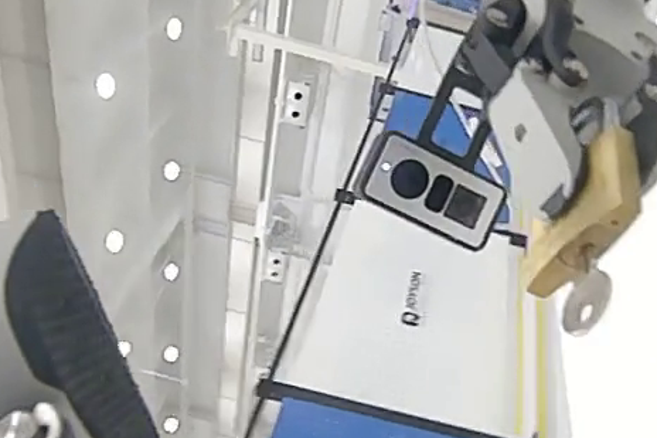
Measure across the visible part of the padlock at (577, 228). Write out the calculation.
Real span ≈ 4.9 cm
Opposite edges: (531, 293), (635, 150)
Span in the image = √((635 − 531)² + (293 − 150)²) = 177 px
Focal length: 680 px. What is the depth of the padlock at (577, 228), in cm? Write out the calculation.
Distance = focal length × real span ÷ span in the image = 680 × 4.9 ÷ 177 = 18.8 cm
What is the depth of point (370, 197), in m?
0.307
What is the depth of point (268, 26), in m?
5.550
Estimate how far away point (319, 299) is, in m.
3.153
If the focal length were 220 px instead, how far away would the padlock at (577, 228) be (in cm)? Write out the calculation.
Distance = focal length × real span ÷ span in the image = 220 × 4.9 ÷ 177 = 6.1 cm
